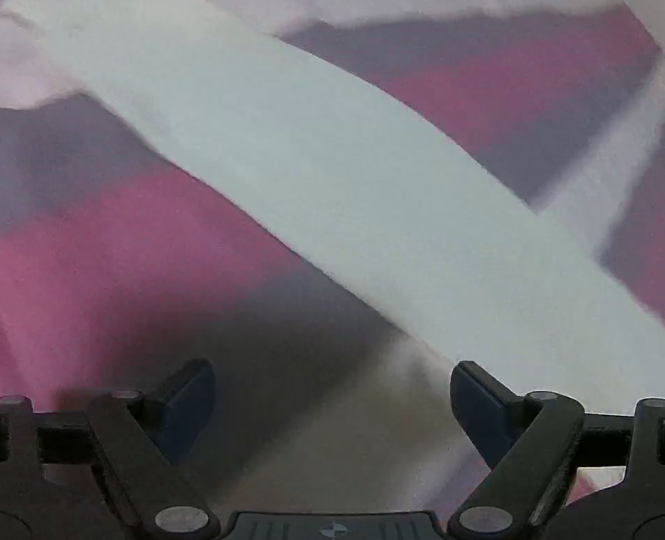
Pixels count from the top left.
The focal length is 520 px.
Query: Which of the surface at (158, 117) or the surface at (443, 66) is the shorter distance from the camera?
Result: The surface at (158, 117).
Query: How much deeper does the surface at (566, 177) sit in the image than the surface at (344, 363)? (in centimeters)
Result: 15.7 centimetres.
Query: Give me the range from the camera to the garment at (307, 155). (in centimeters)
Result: 20.4 centimetres.
